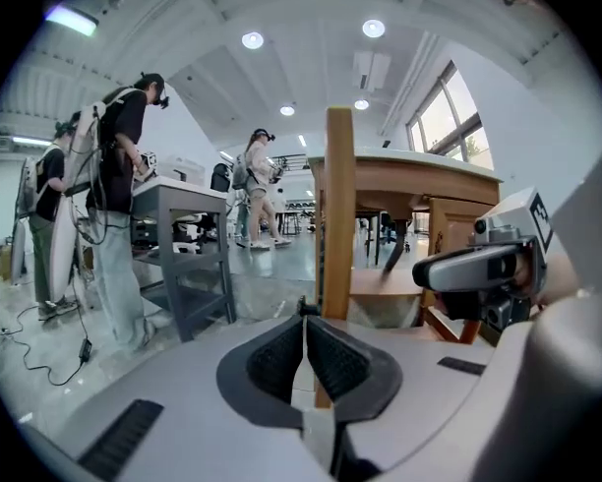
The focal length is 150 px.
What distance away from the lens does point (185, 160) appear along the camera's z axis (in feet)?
8.907

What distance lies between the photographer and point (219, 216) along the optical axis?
74.7 centimetres

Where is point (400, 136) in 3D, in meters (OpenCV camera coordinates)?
(3.991, -4.228, 4.595)

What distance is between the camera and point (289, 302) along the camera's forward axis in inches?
31.87

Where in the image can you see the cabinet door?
[339,195]

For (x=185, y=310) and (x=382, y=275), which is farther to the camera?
(x=185, y=310)

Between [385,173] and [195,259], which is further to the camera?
[195,259]

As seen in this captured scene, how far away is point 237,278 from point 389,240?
1.905 meters

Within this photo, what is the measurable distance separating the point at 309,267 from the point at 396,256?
2.096 feet

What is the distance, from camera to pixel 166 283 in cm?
43.9

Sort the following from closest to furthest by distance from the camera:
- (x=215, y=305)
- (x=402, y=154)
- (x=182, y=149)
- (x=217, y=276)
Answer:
(x=402, y=154), (x=215, y=305), (x=217, y=276), (x=182, y=149)

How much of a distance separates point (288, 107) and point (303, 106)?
81.1cm

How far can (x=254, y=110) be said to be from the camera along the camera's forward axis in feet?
16.978

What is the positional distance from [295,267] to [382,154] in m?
0.880

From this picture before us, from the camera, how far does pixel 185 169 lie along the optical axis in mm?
2748

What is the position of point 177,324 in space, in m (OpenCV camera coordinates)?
(-0.504, 0.338, 0.456)

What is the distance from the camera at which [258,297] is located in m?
0.838

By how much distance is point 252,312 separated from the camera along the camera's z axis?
2.820 ft
